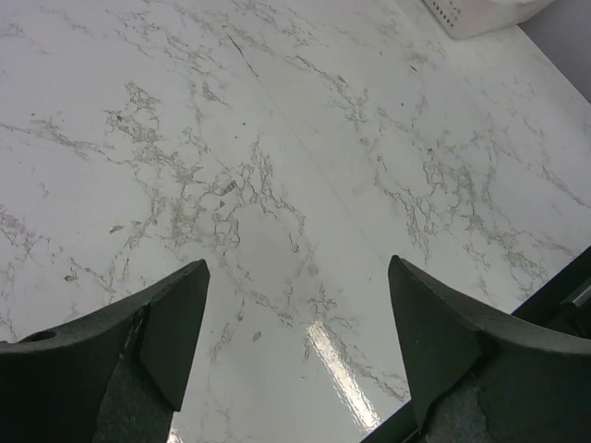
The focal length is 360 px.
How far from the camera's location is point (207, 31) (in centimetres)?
50.2

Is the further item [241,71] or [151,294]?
[241,71]

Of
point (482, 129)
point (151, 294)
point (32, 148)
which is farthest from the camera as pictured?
point (482, 129)

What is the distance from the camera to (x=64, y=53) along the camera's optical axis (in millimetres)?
442

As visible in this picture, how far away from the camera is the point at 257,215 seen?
16.34 inches

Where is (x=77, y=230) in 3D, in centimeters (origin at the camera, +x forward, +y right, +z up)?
(36.8, -22.9, -0.7)

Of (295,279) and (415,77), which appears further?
(415,77)

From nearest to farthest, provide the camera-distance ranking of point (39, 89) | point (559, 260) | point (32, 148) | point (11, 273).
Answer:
point (11, 273), point (32, 148), point (39, 89), point (559, 260)

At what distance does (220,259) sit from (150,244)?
7.4 centimetres

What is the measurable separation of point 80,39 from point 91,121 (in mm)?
128

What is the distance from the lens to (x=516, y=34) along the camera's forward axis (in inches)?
25.65

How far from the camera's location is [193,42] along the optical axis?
0.489 meters

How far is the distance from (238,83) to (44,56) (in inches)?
9.20

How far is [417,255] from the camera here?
0.440 metres

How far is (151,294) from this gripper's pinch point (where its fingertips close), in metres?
0.061

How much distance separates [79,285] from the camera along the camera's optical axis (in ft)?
1.147

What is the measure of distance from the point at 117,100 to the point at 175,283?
1.329ft

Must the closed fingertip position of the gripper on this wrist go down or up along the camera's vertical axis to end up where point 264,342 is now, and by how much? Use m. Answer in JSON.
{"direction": "down", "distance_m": 0.103}

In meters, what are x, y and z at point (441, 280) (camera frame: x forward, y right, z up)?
(0.435, 0.170, -0.069)

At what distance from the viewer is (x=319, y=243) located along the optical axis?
41.9 cm

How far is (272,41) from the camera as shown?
0.520 m

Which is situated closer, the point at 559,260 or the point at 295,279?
the point at 295,279

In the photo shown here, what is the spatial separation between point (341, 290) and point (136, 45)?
408mm

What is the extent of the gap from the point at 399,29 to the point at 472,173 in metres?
0.272

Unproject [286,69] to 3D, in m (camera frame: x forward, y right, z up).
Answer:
(0.505, -0.020, 0.215)

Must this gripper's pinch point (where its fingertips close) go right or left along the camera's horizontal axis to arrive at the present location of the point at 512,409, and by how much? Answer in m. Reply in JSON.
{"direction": "right", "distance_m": 0.040}

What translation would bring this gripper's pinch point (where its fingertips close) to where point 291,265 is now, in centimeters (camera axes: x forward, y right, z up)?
(25.3, -0.9, -2.8)
